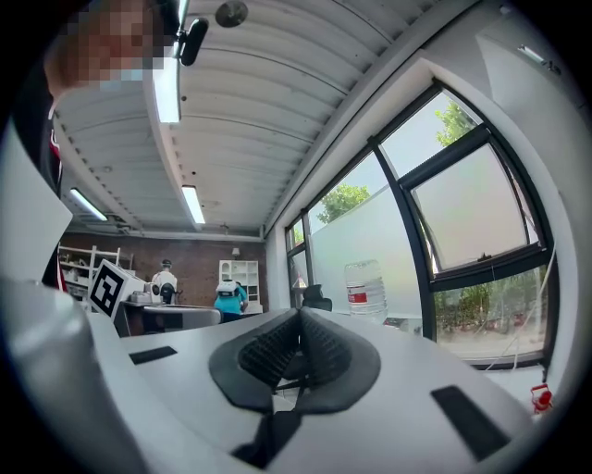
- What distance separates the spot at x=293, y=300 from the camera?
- around 3.31 m
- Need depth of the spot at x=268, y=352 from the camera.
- around 0.07 m
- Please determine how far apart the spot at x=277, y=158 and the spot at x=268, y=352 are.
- around 2.38 m
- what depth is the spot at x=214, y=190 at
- around 2.48 m
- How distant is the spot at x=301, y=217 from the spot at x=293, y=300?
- around 2.04 m
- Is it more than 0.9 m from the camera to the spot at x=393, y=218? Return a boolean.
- true
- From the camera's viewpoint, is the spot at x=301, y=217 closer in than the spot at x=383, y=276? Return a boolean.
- false
